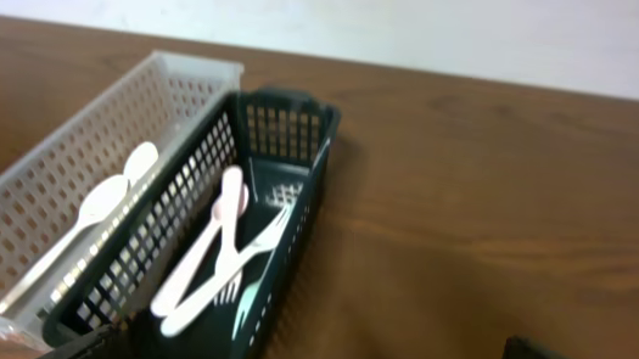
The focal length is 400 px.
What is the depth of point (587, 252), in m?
0.38
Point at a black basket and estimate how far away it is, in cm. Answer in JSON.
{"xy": [265, 132], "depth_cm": 43.6}
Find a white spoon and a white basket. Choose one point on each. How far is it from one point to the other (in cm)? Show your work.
White spoon: at (136, 160), depth ~ 44.3 cm
White basket: at (1, 230), depth ~ 33.3 cm
Offset in the image plane ~ 10.1 cm
Depth offset = 44.3 - 33.3 = 11.0 cm
Total distance = sqrt(offset in the image plane**2 + depth offset**2) = sqrt(10.1**2 + 11.0**2) = 14.9 cm
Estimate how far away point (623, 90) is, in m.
0.55
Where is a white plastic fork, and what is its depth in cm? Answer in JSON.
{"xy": [179, 318], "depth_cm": 33.1}
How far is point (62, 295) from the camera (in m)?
0.26
